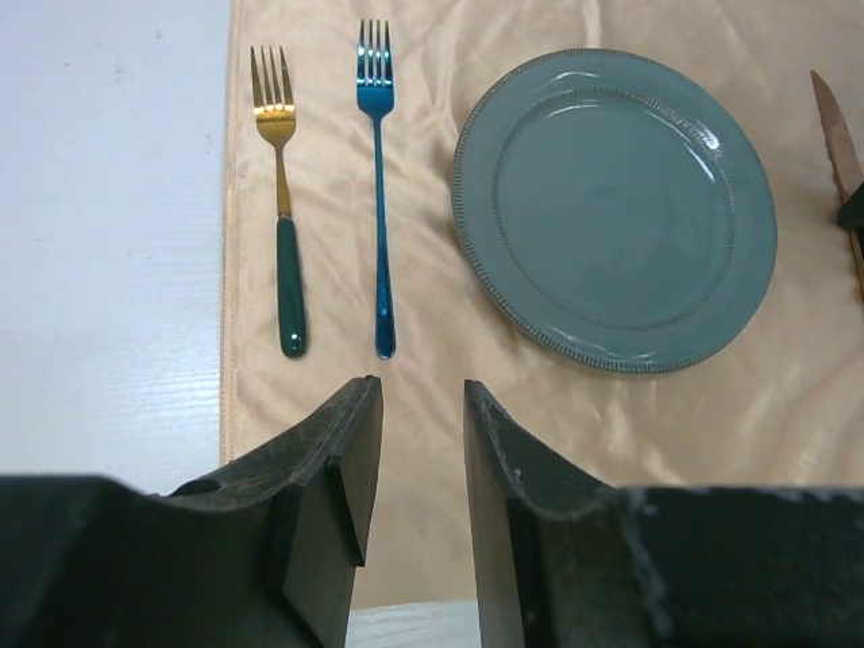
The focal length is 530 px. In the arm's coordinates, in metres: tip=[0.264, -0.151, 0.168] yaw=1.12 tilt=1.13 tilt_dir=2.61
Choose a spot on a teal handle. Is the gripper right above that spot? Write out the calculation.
Teal handle: pixel (289, 284)
Going straight down, the gripper lands at: (385, 421)
Error right in the picture: about -0.056 m
Error up in the picture: about 0.075 m
Picture right, in the arm's axes = (cos(yaw), sin(yaw)) = (cos(1.12), sin(1.12)) = (0.436, 0.900)
Picture up, in the arm's axes = (-sin(yaw), cos(yaw)) = (-0.900, 0.436)
Move = error right * picture right + error up * picture up = -0.056 * (0.436, 0.900) + 0.075 * (-0.900, 0.436) = (-0.092, -0.018) m
New position = tip + move = (0.264, -0.151) + (-0.092, -0.018) = (0.172, -0.169) m
Length of the move = sqrt((-0.092)^2 + (-0.018)^2) = 0.094 m
Lined up (within 0.02 m)? 0.094 >= 0.02, so no
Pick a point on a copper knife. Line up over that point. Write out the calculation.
Copper knife: pixel (841, 149)
Going straight down, the gripper lands at: (385, 421)
Error right in the picture: about 0.334 m
Error up in the picture: about 0.205 m
Picture right, in the arm's axes = (cos(yaw), sin(yaw)) = (cos(1.12), sin(1.12)) = (0.436, 0.900)
Picture up, in the arm's axes = (-sin(yaw), cos(yaw)) = (-0.900, 0.436)
Move = error right * picture right + error up * picture up = 0.334 * (0.436, 0.900) + 0.205 * (-0.900, 0.436) = (-0.039, 0.390) m
New position = tip + move = (0.264, -0.151) + (-0.039, 0.390) = (0.225, 0.239) m
Length of the move = sqrt((-0.039)^2 + 0.390^2) = 0.392 m
Lined up before moving (within 0.02 m)? 0.392 >= 0.02, so no
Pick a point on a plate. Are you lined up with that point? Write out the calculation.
Plate: pixel (613, 205)
Going straight down, the gripper lands at: (385, 421)
Error right in the picture: about 0.144 m
Error up in the picture: about 0.139 m
Picture right, in the arm's axes = (cos(yaw), sin(yaw)) = (cos(1.12), sin(1.12)) = (0.436, 0.900)
Picture up, in the arm's axes = (-sin(yaw), cos(yaw)) = (-0.900, 0.436)
Move = error right * picture right + error up * picture up = 0.144 * (0.436, 0.900) + 0.139 * (-0.900, 0.436) = (-0.062, 0.190) m
New position = tip + move = (0.264, -0.151) + (-0.062, 0.190) = (0.202, 0.039) m
Length of the move = sqrt((-0.062)^2 + 0.190^2) = 0.200 m
Lined up (within 0.02 m)? 0.200 >= 0.02, so no
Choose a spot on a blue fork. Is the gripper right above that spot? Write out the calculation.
Blue fork: pixel (375, 100)
Going straight down, the gripper lands at: (385, 421)
Error right in the picture: about -0.013 m
Error up in the picture: about 0.201 m
Picture right, in the arm's axes = (cos(yaw), sin(yaw)) = (cos(1.12), sin(1.12)) = (0.436, 0.900)
Picture up, in the arm's axes = (-sin(yaw), cos(yaw)) = (-0.900, 0.436)
Move = error right * picture right + error up * picture up = -0.013 * (0.436, 0.900) + 0.201 * (-0.900, 0.436) = (-0.187, 0.076) m
New position = tip + move = (0.264, -0.151) + (-0.187, 0.076) = (0.077, -0.075) m
Length of the move = sqrt((-0.187)^2 + 0.076^2) = 0.202 m
Lined up (within 0.02 m)? 0.202 >= 0.02, so no
